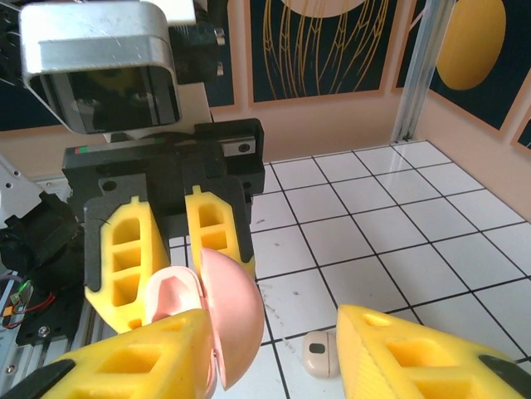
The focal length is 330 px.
In reality, the white floor tile seen at (336, 240) is 93 mm wide.
Between the lid seen at (233, 299) and the white floor tile seen at (336, 240), the nearer to the camera turns out to be the lid.
A string stretched from the lid seen at (233, 299) to the white floor tile seen at (336, 240) would measure 473 mm.
